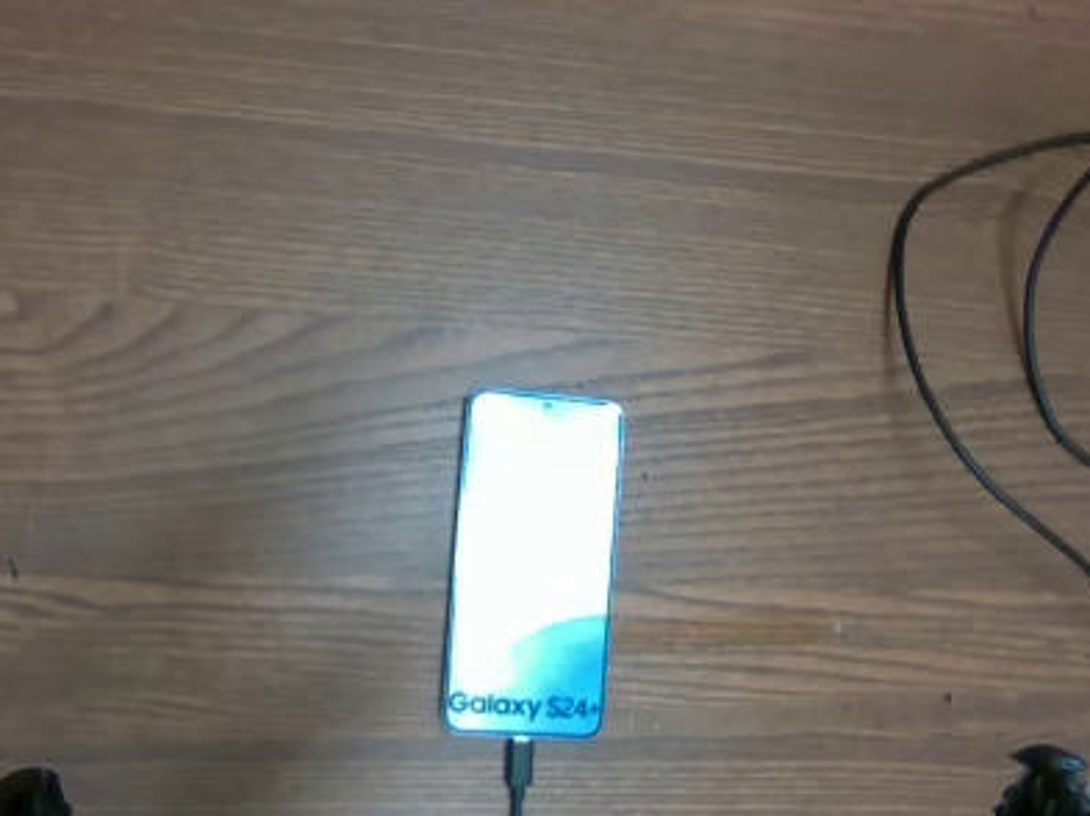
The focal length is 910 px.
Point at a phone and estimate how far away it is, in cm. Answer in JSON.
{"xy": [536, 539], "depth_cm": 41.9}
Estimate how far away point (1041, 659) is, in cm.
47.6
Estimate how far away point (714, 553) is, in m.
0.443
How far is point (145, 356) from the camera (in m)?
0.397
